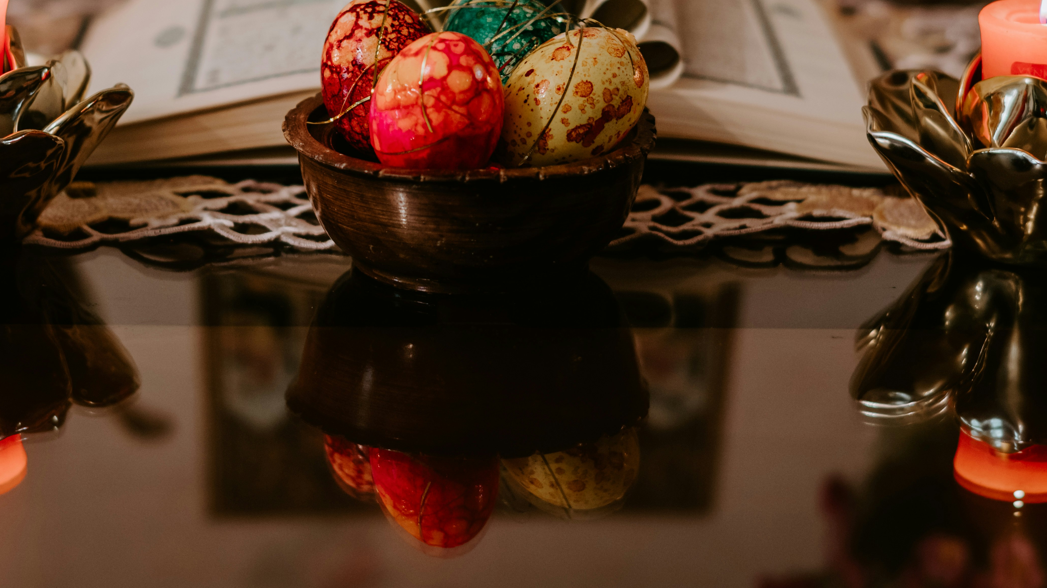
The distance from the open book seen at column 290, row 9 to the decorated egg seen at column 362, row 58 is 23 cm.
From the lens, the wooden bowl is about 58 cm away.
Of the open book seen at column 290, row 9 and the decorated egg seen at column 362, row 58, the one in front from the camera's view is the decorated egg.
